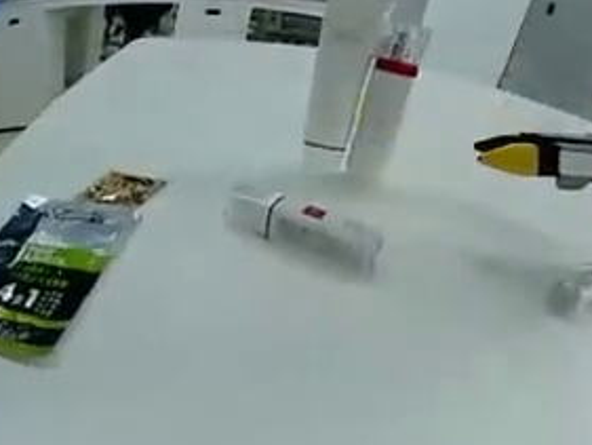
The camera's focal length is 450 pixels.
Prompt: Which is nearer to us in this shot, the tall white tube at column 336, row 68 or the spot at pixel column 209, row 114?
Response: tall white tube at column 336, row 68

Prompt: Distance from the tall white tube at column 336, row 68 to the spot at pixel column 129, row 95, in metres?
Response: 0.354

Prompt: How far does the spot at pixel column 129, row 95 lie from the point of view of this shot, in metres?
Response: 0.604

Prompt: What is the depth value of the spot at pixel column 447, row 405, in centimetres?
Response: 21.9

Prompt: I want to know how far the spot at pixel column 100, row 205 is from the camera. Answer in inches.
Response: 13.6

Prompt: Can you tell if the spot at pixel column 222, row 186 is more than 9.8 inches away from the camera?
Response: Yes.

